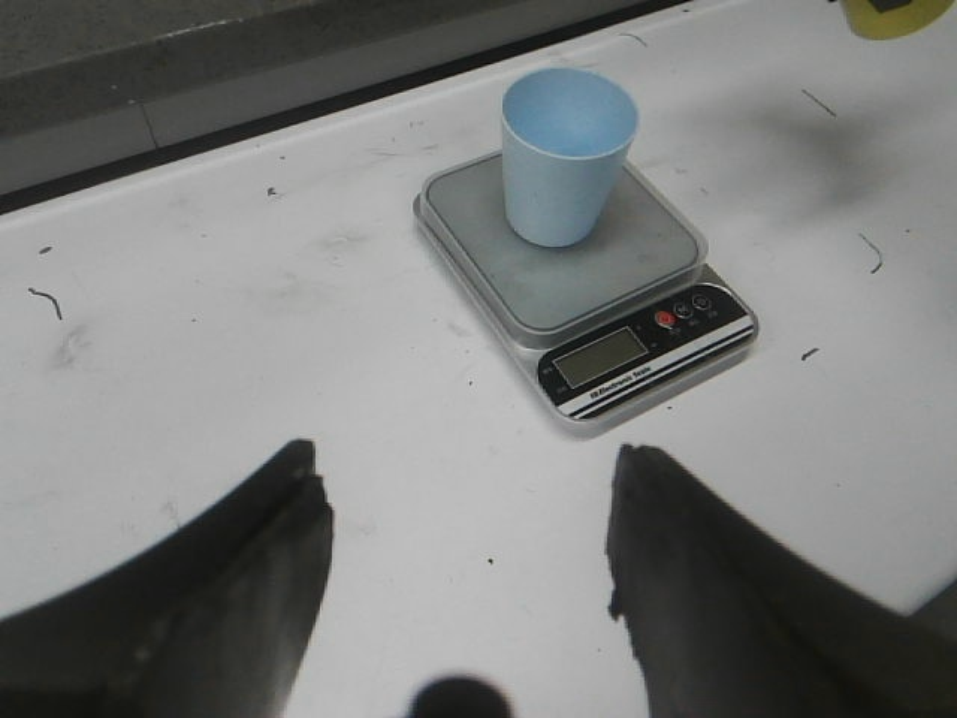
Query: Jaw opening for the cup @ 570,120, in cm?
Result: My estimate is 6.6 cm.
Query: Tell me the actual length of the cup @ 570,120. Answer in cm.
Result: Roughly 9.9 cm.
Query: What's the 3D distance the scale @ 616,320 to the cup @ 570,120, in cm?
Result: Close to 12.2 cm.
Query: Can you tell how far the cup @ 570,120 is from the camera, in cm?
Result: It's roughly 43.4 cm from the lens.
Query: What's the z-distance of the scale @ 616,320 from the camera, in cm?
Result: Estimated at 43.6 cm.
